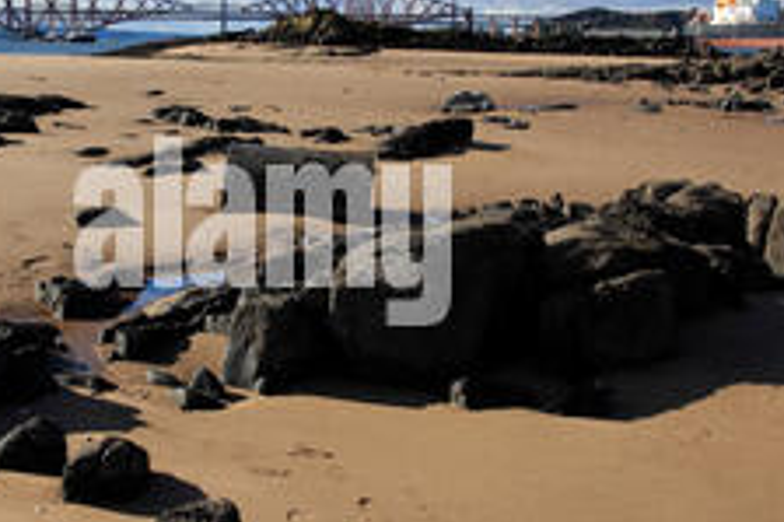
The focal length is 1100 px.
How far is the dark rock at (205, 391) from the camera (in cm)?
652.3
